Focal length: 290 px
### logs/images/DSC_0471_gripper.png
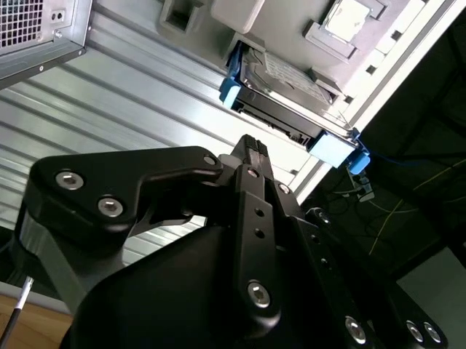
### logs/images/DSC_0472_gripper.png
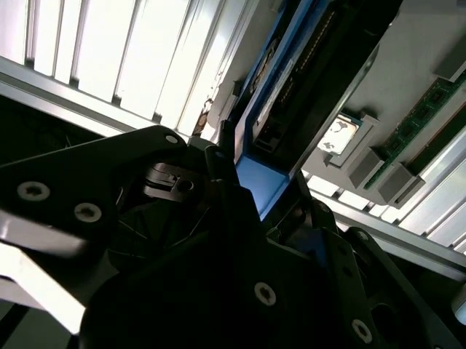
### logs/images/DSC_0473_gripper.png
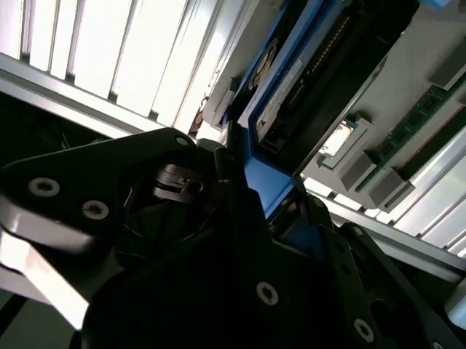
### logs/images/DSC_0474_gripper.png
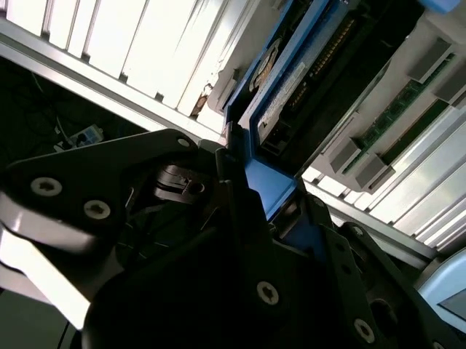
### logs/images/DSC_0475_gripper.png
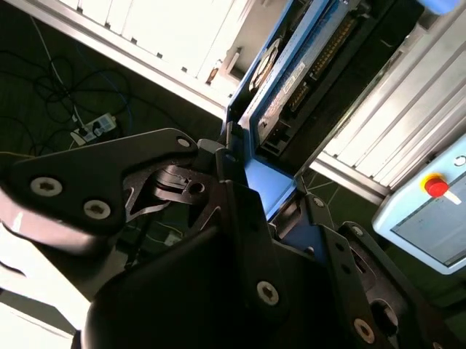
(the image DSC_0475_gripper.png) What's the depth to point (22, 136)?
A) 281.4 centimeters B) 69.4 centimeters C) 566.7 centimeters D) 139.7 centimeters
D

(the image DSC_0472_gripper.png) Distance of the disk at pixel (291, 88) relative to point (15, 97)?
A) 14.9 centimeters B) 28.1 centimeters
B

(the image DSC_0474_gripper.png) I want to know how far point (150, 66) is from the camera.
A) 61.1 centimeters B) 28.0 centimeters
B

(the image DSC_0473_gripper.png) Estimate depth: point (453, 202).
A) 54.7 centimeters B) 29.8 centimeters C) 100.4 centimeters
B

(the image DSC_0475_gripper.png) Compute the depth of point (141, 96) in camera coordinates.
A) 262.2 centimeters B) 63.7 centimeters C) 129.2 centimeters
C

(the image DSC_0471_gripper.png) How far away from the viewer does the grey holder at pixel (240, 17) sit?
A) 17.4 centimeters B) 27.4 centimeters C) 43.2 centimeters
A

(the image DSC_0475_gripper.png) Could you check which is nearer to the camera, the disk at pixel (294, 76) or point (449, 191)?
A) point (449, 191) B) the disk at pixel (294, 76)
B

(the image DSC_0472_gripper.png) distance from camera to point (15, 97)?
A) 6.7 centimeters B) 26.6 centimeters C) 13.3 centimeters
B

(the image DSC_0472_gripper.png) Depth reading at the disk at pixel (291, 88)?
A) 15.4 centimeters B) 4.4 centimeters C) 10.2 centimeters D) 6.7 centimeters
C

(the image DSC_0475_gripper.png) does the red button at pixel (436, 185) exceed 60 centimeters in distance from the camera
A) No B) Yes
A

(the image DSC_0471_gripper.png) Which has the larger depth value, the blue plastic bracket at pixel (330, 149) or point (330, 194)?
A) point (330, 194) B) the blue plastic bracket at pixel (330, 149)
A

